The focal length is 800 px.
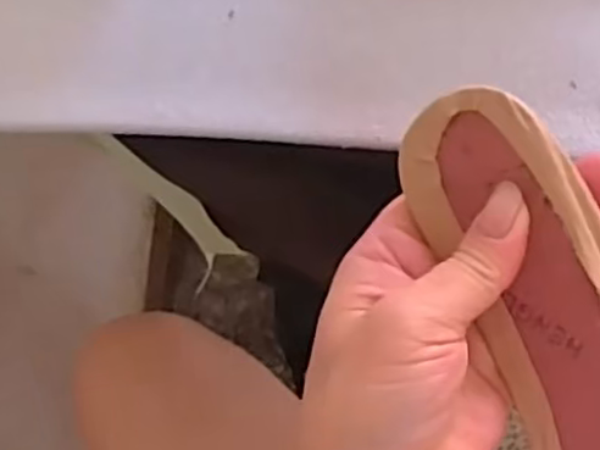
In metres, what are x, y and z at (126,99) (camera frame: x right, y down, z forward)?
(-0.059, -0.043, 0.317)

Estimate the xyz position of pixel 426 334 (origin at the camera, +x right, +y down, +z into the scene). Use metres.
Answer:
(0.037, 0.032, 0.230)

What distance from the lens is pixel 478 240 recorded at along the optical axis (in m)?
0.249

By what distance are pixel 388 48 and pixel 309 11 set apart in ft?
0.104

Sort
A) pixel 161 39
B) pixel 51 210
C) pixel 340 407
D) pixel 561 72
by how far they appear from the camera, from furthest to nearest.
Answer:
pixel 51 210
pixel 161 39
pixel 561 72
pixel 340 407

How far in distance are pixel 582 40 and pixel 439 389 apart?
0.466 feet

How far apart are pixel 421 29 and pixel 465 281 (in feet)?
0.352

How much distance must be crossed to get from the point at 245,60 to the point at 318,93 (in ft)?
0.095

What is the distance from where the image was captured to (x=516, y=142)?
24.7cm

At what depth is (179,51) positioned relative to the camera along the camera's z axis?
1.041 feet

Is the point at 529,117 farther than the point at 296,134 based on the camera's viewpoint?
No

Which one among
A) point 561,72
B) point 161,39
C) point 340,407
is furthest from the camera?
point 161,39

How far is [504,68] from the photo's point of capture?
0.958ft

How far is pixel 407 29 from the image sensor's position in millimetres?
305

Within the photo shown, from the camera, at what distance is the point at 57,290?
84.9 centimetres

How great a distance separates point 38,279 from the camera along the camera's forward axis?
2.696 ft

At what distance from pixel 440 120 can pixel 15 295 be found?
623mm

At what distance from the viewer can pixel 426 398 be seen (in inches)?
8.94

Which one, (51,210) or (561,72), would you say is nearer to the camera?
(561,72)

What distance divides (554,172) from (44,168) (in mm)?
651

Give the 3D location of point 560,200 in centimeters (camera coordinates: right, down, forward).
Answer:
(8.0, -0.8, 24.2)

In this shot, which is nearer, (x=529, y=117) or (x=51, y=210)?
(x=529, y=117)

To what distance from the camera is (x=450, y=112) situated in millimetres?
257
